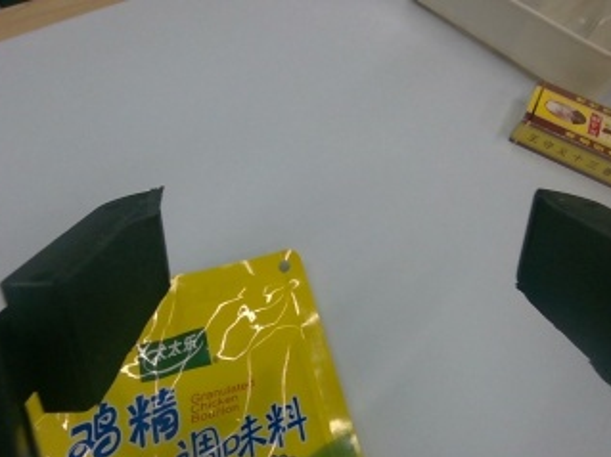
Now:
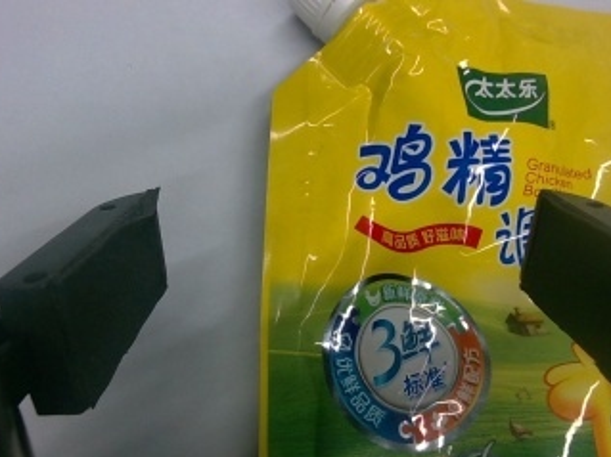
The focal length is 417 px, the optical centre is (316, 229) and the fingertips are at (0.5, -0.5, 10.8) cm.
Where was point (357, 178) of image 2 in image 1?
[69, 453]
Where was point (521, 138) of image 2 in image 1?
[186, 382]
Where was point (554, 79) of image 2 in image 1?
[213, 327]
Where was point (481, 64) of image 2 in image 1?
[156, 336]
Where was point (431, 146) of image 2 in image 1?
[116, 414]
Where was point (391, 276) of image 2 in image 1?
out of view
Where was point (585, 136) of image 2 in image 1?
[243, 356]
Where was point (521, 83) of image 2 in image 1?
[185, 340]
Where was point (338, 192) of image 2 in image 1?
out of view
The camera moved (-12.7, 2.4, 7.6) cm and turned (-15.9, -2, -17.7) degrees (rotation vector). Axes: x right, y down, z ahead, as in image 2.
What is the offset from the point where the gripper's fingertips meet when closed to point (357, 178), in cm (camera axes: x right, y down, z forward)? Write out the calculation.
In image 1: (69, 453)
Lens distortion: small
Corrected for the turn = (69, 453) rotated by (15.9, 2, 17.7) degrees = (72, 247)
Parallax in x = 72 - 357 = -285 px
Pixels from centre = 72 - 316 = -244 px
Depth = (focal length * move right - pixels from centre * move ahead) / parallax = (417 * (-12.7) - (-244) * 7.6) / (-285) = (-5295.9 - (-1854.4)) / (-285) = -3441.5 / (-285) = 12.1 cm
Right of the camera = (x - centre x) * depth / focal length = (357 - 316) * 12.1 / 417 = 1.2 cm
Down from the camera = (y - centre y) * depth / focal length = (178 - 229) * 12.1 / 417 = -1.5 cm
Offset = (right, down, depth) - fingertips = (1.2, -1.5, 12.1) - (0.5, -0.5, 10.8) = (0.7, -1.0, 1.3) cm
Would the fingertips close on that exact spot? no
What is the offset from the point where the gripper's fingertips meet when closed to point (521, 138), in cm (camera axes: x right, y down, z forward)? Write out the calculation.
In image 1: (186, 382)
Lens distortion: small
Corrected for the turn = (186, 382) rotated by (15.9, 2, 17.7) degrees = (186, 220)
Parallax in x = 186 - 521 = -335 px
Pixels from centre = 186 - 316 = -130 px
Depth = (focal length * move right - pixels from centre * move ahead) / parallax = (417 * (-12.7) - (-130) * 7.6) / (-335) = (-5295.9 - (-988)) / (-335) = -4307.9 / (-335) = 12.9 cm
Right of the camera = (x - centre x) * depth / focal length = (521 - 316) * 12.9 / 417 = 6.3 cm
Down from the camera = (y - centre y) * depth / focal length = (138 - 229) * 12.9 / 417 = -2.8 cm
Offset = (right, down, depth) - fingertips = (6.3, -2.8, 12.9) - (0.5, -0.5, 10.8) = (5.8, -2.3, 2.1) cm
Would the fingertips close on that exact spot? no
